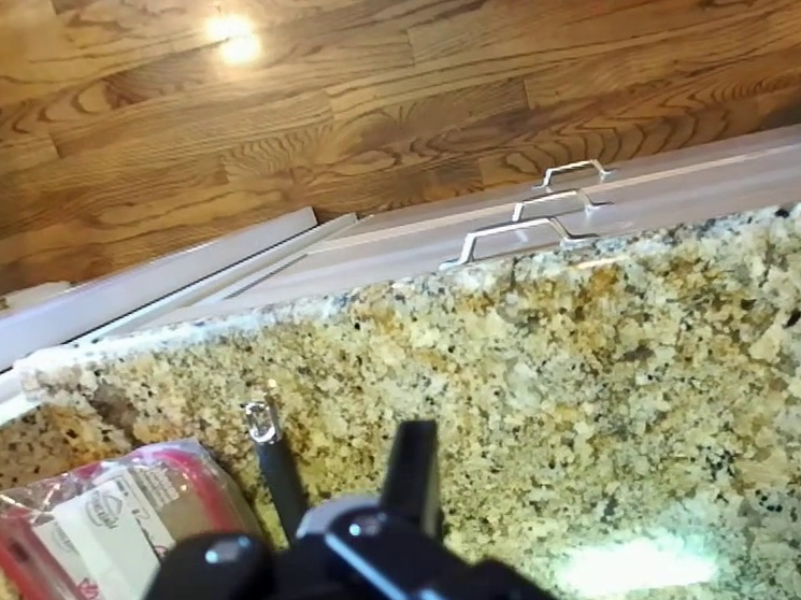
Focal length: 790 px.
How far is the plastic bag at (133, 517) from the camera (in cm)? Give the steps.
Real span ≈ 15.9 cm
Edge pixels: (25, 599), (213, 458)
Span in pixels = √((213 − 25)² + (599 − 458)²) = 235 px
Distance = focal length × real span ÷ span in pixels = 790 × 15.9 ÷ 235 = 53.5 cm
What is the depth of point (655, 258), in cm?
49.7
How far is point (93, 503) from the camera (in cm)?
54.0
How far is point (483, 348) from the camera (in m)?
0.54
